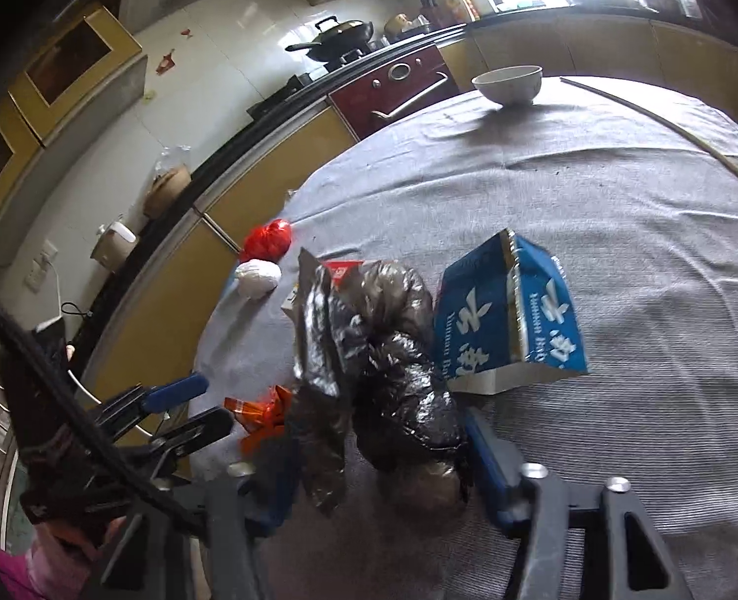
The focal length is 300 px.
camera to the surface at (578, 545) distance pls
Roughly 71 millimetres from the viewpoint.
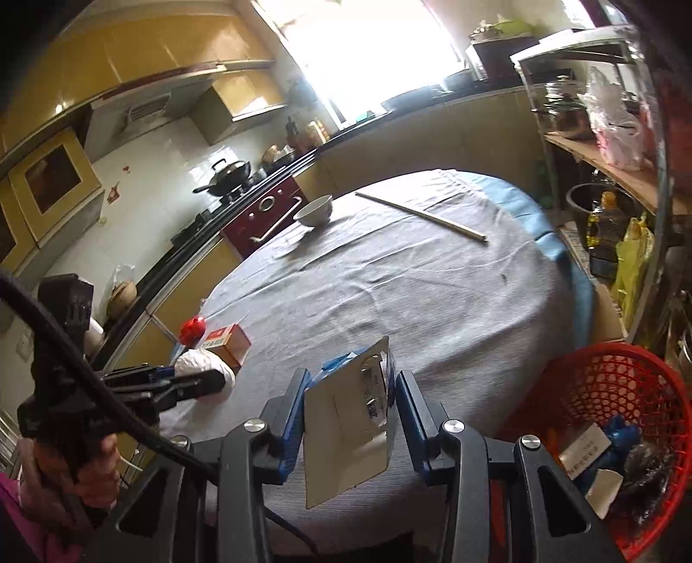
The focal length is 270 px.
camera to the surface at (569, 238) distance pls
Roughly 733 millimetres from the viewpoint.
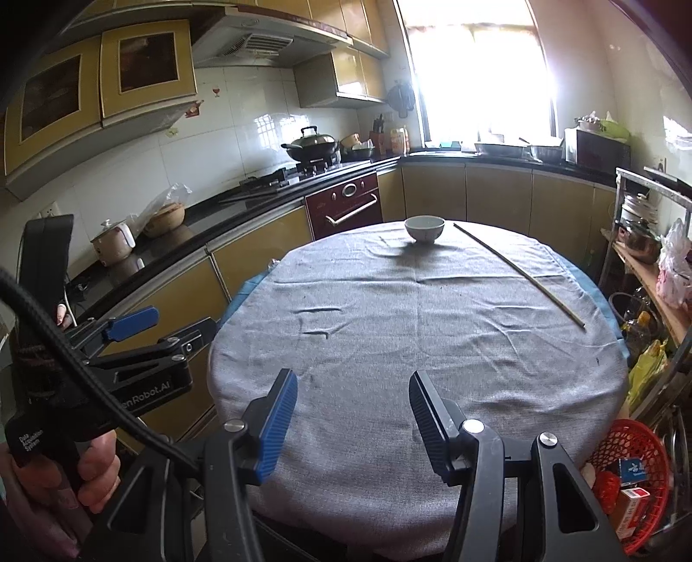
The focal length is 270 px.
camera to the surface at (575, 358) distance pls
Roughly 297 millimetres from the viewpoint.
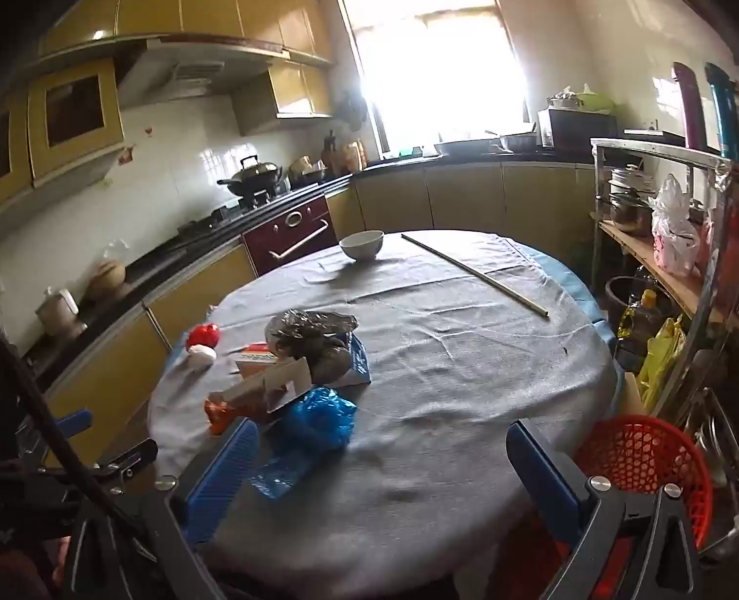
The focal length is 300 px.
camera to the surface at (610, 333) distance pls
Roughly 314 millimetres from the viewpoint.
